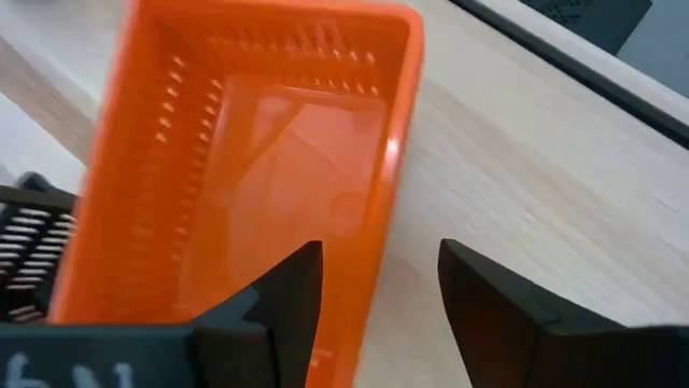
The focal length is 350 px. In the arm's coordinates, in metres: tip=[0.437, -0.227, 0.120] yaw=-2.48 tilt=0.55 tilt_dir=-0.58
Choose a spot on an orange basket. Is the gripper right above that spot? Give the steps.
Orange basket: at (249, 162)
Going straight down, the gripper lands at: (390, 253)
Offset right in the picture ≈ -0.070 m
Offset up in the picture ≈ 0.045 m
Picture right, in the arm's axes = (cos(yaw), sin(yaw)) = (cos(-2.48), sin(-2.48)) = (-0.789, -0.614)
Picture up, in the arm's axes = (-sin(yaw), cos(yaw)) = (0.614, -0.789)
Move = offset right × picture right + offset up × picture up = -0.070 × (-0.789, -0.614) + 0.045 × (0.614, -0.789) = (0.083, 0.007) m
Goal = tip + move = (0.437, -0.227) + (0.083, 0.007) = (0.520, -0.220) m
Length of the move = √(0.083² + 0.007²) = 0.083 m
Lined up (within 0.02 m)? 0.083 ≥ 0.02, so no
